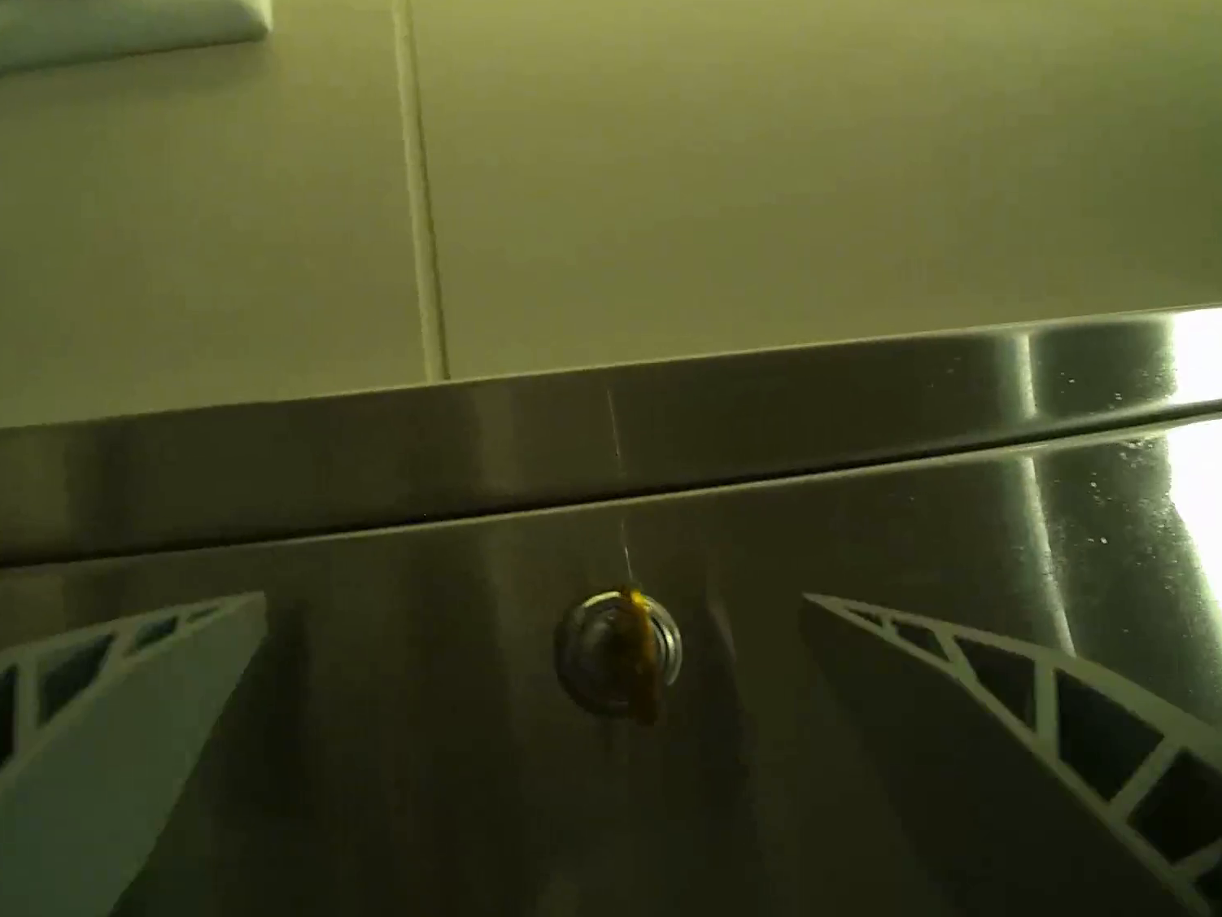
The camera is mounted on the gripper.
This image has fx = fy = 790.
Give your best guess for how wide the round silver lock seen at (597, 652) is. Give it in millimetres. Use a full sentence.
Side to side, the width of the round silver lock seen at (597, 652) is about 23 millimetres.
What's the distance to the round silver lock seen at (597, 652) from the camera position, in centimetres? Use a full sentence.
The round silver lock seen at (597, 652) sits 13.9 centimetres from the camera.
